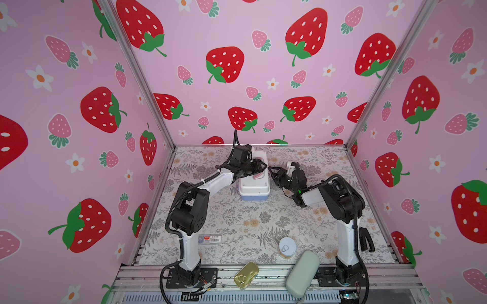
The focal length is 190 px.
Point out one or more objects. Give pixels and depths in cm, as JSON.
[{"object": "grey green glasses case", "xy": [301, 276], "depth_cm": 73.0}, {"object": "gold sardine tin", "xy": [246, 275], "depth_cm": 72.2}, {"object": "aluminium front rail frame", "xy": [135, 283], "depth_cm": 75.1}]
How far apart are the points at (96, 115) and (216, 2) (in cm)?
61.7
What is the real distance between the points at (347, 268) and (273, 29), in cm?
97.1
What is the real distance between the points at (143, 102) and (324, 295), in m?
1.203
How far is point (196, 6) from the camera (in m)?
0.720
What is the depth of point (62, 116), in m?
0.546
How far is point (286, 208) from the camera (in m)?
0.954
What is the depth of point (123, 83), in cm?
80.4
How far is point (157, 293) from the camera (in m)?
0.719
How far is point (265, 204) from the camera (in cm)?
97.2
